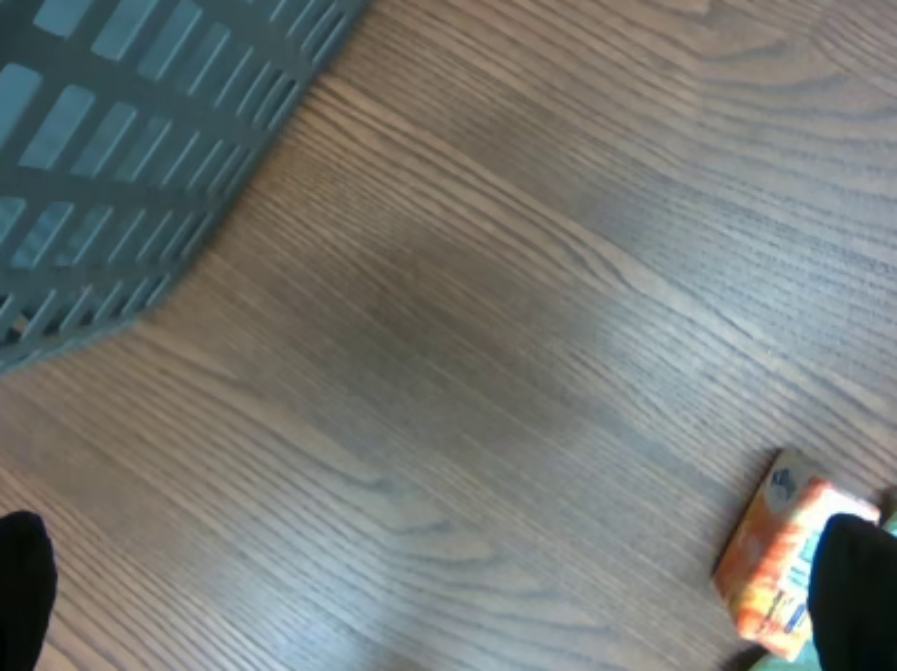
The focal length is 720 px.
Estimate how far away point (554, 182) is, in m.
0.354
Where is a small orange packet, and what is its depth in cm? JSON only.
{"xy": [765, 563], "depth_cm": 29.8}
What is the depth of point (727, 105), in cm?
33.9
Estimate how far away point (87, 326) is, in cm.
31.0
